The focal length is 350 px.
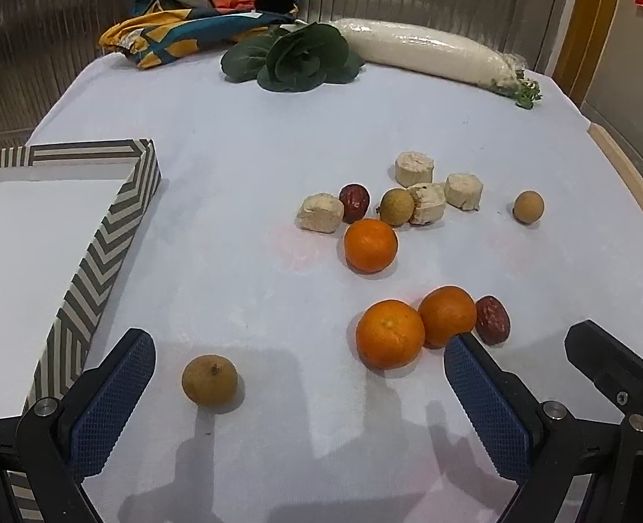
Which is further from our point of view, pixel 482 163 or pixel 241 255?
pixel 482 163

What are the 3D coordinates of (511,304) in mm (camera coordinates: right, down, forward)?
(124, 29, 204)

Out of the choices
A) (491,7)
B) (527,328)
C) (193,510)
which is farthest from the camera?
(491,7)

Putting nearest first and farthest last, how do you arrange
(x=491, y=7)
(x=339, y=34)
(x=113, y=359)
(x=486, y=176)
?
(x=113, y=359) → (x=486, y=176) → (x=339, y=34) → (x=491, y=7)

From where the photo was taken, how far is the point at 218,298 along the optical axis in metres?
0.188

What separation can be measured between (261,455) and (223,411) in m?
0.028

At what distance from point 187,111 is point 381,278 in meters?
0.260

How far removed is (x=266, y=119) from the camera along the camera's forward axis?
0.311 metres

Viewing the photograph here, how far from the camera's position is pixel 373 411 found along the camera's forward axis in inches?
6.22

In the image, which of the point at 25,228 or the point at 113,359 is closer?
the point at 113,359

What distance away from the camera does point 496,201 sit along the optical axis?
26.9cm

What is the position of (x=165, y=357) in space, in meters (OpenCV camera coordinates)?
(-0.079, 0.050, 0.162)

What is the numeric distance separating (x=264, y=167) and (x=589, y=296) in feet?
0.914

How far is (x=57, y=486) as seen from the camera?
4.1 cm

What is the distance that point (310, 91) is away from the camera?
35.8 cm

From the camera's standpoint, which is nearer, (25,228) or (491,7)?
(25,228)

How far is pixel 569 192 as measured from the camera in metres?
0.297

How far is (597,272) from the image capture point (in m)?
0.230

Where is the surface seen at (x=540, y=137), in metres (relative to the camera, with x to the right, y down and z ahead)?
(0.285, -0.153, 0.366)

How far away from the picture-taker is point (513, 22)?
0.524 m

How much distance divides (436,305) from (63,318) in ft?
0.595

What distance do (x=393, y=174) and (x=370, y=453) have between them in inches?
8.18

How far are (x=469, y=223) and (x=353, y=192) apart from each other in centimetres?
9.4
